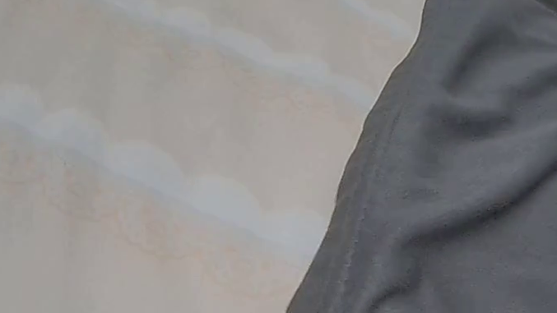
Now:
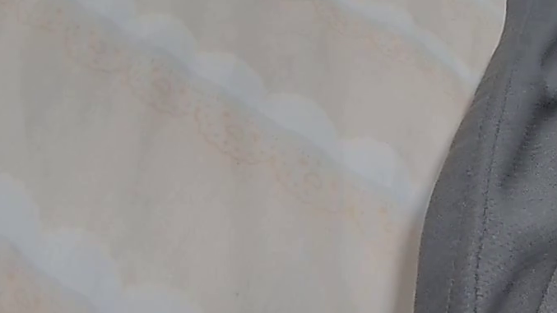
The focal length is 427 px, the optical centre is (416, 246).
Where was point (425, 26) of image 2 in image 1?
[344, 71]
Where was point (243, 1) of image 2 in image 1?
[150, 79]
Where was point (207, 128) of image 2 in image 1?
[128, 228]
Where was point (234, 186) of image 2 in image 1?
[163, 286]
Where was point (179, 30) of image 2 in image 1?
[88, 124]
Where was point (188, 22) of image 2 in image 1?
[97, 113]
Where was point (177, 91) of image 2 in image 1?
[93, 193]
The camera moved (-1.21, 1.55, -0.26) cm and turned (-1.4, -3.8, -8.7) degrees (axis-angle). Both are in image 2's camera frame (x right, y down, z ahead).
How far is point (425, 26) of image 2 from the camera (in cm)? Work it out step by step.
Match in image 1: (344, 71)
Lens distortion: too large to triangulate
Estimated depth ≈ 18.3 cm
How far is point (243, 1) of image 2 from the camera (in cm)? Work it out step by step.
Match in image 1: (150, 79)
Lens distortion: too large to triangulate
Estimated depth ≈ 14.4 cm
